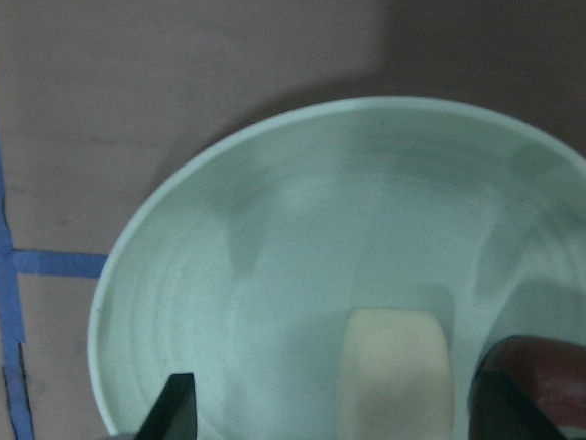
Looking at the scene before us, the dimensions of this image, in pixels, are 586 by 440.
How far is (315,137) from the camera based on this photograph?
0.477ft

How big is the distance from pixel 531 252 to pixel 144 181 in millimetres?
142

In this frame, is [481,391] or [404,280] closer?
[481,391]

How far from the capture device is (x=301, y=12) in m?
0.14

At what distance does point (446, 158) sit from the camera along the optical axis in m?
0.15

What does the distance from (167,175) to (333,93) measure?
6.4cm

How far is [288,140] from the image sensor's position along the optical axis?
0.14 m

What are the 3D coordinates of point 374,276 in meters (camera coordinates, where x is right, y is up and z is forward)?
(0.031, -0.021, 0.177)

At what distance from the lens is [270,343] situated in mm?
189

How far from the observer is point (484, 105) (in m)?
0.15

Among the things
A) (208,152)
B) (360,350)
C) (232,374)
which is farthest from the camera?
(232,374)

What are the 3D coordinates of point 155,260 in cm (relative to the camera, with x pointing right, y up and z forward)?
(-4.8, -1.4, 16.5)

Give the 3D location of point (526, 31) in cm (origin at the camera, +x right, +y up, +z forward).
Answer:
(7.4, 6.0, 14.5)

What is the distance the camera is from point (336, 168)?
15.9 centimetres

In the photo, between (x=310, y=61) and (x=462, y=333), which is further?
(x=462, y=333)

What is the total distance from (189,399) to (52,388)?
0.324ft

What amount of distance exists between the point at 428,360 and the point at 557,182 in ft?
0.24

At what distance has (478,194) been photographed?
0.528 ft

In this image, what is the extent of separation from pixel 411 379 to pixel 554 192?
7.8 cm

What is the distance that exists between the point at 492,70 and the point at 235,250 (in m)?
0.11

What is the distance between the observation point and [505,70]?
0.15 meters

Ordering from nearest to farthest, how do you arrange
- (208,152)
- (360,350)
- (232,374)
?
(208,152), (360,350), (232,374)

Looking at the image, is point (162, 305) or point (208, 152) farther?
point (162, 305)
